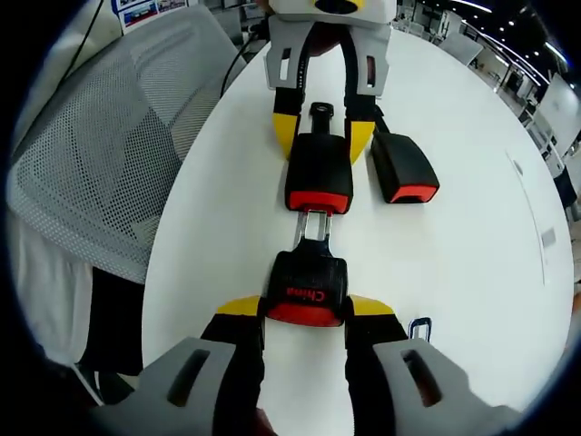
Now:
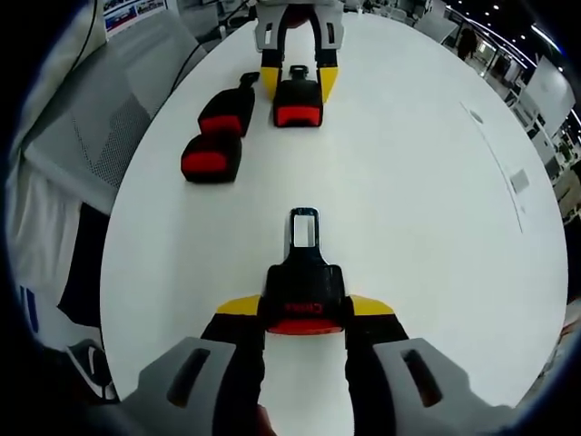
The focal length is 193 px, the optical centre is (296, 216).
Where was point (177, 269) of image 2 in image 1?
[276, 376]
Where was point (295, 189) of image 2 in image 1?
[408, 284]
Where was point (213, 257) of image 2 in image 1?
[326, 364]
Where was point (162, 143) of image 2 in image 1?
[217, 188]
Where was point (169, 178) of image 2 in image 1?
[241, 253]
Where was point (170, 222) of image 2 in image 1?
hidden
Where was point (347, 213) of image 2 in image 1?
[445, 304]
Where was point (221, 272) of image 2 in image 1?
[334, 376]
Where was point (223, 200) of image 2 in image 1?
hidden
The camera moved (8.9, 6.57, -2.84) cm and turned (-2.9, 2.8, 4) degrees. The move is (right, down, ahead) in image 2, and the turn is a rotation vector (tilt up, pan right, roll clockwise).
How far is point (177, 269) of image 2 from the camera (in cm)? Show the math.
Match in image 1: (276, 376)
Lens distortion: too large to triangulate
Depth by eye ≈ 13.6 cm
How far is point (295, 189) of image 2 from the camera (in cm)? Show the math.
Match in image 1: (408, 284)
Lens distortion: too large to triangulate
Depth by eye ≈ 16.5 cm
